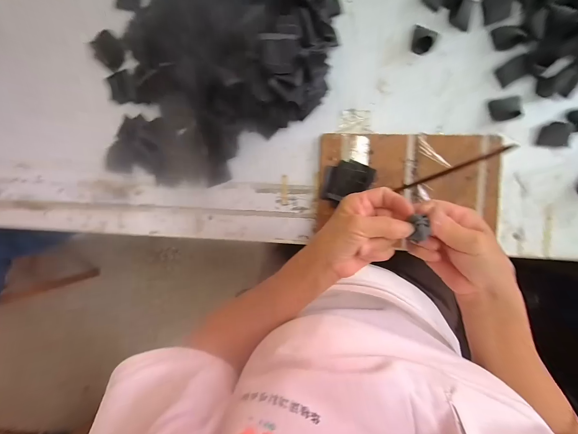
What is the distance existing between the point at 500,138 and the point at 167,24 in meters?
0.544

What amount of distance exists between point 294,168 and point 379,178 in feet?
0.453

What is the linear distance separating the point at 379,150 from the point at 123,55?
47.7 cm

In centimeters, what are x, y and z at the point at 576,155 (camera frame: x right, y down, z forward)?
(42.6, -9.0, 36.5)

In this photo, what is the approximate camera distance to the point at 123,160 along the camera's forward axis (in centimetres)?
44.1

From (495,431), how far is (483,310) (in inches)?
4.22

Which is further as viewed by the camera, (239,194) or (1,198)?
(1,198)

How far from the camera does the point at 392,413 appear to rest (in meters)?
0.165

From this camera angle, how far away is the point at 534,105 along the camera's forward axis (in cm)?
36.9

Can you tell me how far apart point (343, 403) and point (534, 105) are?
0.487m

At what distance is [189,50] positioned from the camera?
38.6 centimetres

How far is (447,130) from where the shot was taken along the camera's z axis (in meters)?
0.398

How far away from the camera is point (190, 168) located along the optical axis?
0.424 m

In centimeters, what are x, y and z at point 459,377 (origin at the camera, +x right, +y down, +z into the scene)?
(14.2, 13.3, 20.4)

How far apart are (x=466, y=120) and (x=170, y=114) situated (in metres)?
0.482

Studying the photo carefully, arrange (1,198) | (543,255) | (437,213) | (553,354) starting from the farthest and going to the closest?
(553,354)
(1,198)
(543,255)
(437,213)

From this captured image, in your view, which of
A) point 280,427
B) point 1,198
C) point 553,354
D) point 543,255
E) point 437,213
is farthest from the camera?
point 553,354

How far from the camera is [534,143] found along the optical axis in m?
0.373

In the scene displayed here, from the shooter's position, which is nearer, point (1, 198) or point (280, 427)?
point (280, 427)

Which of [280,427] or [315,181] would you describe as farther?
[315,181]

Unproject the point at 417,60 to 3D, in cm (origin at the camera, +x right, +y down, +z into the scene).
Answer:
(20.3, -24.8, 39.1)

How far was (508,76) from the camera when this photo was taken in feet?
1.228

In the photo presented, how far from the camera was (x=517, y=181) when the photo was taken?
0.379 meters
